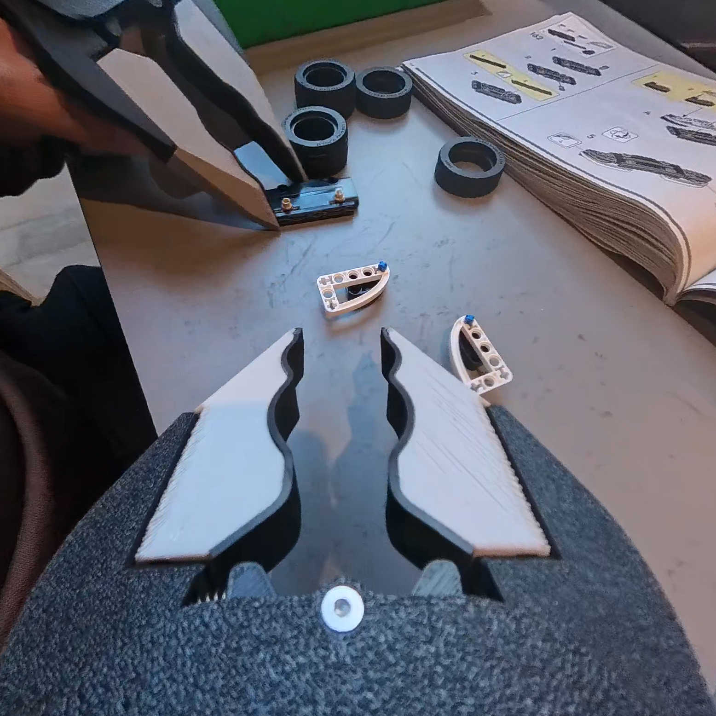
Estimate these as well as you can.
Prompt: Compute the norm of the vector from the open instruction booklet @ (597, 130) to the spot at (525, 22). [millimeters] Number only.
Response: 195

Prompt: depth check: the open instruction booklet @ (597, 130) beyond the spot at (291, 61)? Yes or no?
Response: No.

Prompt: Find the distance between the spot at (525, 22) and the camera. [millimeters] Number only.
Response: 360

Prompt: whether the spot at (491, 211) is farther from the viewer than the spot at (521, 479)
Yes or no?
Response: Yes.

